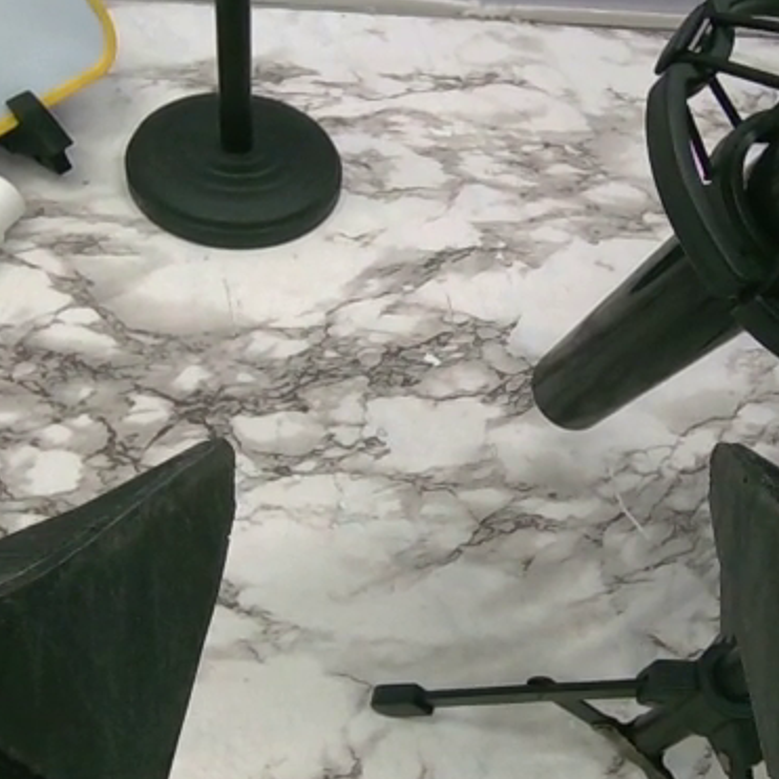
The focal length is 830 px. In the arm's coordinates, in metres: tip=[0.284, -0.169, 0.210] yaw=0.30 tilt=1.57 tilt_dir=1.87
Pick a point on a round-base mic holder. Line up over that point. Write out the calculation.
Round-base mic holder: at (211, 196)
Where the gripper would land: (360, 751)
Error right in the picture ≈ -0.108 m
Error up in the picture ≈ 0.251 m
Picture right, in the arm's axes = (cos(yaw), sin(yaw)) = (cos(0.30), sin(0.30)) = (0.955, 0.296)
Picture up, in the arm's axes = (-sin(yaw), cos(yaw)) = (-0.296, 0.955)
Move = error right * picture right + error up * picture up = -0.108 * (0.955, 0.296) + 0.251 * (-0.296, 0.955) = (-0.177, 0.208) m
Goal = tip + move = (0.284, -0.169) + (-0.177, 0.208) = (0.107, 0.039) m
Length of the move = sqrt((-0.177)^2 + 0.208^2) = 0.273 m
Lined up to begin with (within 0.02 m)? 0.273 >= 0.02, so no
